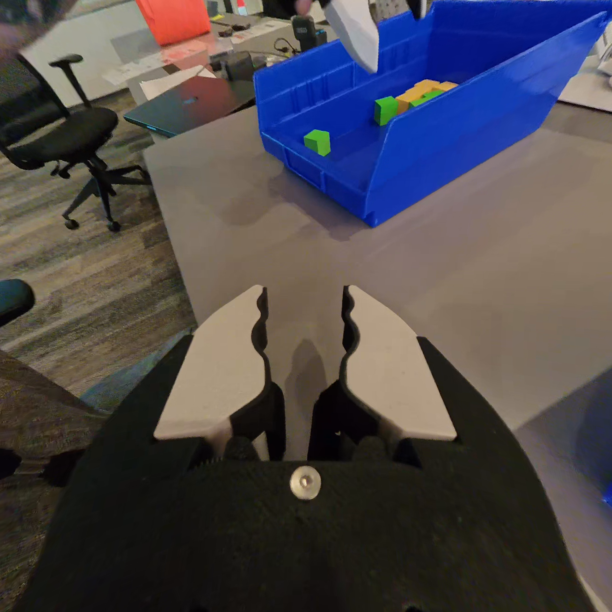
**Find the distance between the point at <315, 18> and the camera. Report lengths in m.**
1.077 m

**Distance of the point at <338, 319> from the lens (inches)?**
8.3 in

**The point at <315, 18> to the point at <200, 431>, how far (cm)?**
160.2 cm

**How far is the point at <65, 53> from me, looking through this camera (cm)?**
309.1 cm

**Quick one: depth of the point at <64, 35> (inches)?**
119.0 in

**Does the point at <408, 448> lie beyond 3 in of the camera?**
no

